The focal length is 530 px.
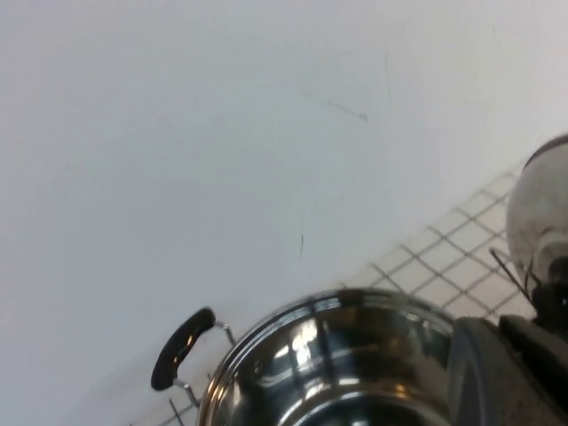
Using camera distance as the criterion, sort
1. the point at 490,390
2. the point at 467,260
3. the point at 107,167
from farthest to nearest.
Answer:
the point at 467,260
the point at 107,167
the point at 490,390

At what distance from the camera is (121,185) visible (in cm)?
50.7

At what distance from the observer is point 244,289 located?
63.5 cm

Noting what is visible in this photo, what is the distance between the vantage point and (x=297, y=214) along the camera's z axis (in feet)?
2.06

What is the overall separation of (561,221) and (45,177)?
0.44 meters

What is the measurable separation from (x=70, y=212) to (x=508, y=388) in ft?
1.55

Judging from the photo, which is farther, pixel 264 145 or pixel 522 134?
pixel 522 134

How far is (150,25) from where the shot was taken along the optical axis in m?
0.46

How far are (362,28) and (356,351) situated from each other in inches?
13.18

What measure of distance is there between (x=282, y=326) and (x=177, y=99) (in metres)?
0.24

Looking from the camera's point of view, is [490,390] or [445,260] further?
[445,260]

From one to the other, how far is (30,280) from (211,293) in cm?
19.1

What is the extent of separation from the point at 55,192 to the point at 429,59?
43.8cm

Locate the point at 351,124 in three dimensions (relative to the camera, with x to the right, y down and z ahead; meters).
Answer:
(0.080, -0.109, 0.609)

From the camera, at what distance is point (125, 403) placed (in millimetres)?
608

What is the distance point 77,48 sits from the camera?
440mm

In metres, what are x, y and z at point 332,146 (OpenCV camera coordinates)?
(0.059, -0.084, 0.610)

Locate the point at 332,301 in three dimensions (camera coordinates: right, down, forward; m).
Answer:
(0.050, 0.079, 0.518)

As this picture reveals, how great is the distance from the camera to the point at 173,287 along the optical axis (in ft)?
1.91

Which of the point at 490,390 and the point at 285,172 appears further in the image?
the point at 285,172

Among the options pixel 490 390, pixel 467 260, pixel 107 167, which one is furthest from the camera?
pixel 467 260

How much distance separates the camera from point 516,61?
714 mm

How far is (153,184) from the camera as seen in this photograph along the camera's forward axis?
0.52 meters
